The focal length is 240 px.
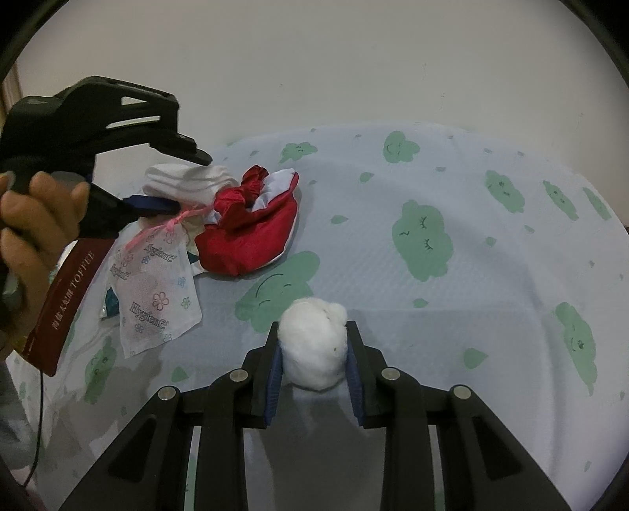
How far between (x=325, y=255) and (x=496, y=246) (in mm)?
115

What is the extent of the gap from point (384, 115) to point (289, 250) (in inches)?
8.89

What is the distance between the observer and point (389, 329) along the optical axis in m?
0.11

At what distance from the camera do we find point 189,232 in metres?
0.16

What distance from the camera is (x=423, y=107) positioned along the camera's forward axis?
22.7 cm

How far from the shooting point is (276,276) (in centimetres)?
14.6

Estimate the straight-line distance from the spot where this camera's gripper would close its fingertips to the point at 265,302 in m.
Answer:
0.03

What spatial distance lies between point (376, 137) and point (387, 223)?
145 mm

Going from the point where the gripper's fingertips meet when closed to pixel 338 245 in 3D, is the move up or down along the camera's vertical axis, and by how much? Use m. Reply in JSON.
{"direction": "up", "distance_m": 0.050}

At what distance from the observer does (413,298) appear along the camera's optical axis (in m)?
0.12

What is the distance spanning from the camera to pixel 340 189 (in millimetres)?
191

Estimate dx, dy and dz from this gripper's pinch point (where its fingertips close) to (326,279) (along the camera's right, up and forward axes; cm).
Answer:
(0.6, 2.9, 0.7)

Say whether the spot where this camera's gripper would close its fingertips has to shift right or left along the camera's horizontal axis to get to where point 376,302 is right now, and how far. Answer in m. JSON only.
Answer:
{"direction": "right", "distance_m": 0.031}

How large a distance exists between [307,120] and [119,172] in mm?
432

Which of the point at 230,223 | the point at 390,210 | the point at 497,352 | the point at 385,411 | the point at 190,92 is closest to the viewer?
the point at 385,411

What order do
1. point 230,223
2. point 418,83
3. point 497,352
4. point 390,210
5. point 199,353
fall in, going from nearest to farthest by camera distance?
point 497,352
point 199,353
point 230,223
point 390,210
point 418,83

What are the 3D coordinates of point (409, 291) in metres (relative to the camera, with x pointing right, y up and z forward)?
(0.051, -0.013, 0.120)

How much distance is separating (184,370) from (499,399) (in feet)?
0.53

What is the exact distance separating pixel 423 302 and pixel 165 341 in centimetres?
15.4

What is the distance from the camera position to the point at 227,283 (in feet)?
0.49

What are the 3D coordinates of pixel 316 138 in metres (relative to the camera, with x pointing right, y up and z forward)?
(0.003, 0.154, 0.263)

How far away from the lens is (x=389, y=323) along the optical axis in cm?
11.1

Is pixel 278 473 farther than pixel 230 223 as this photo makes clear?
No

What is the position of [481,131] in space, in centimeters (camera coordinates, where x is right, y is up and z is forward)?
(21.7, 17.4, 22.0)

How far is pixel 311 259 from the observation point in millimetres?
149

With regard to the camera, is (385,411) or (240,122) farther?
(240,122)

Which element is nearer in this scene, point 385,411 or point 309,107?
point 385,411
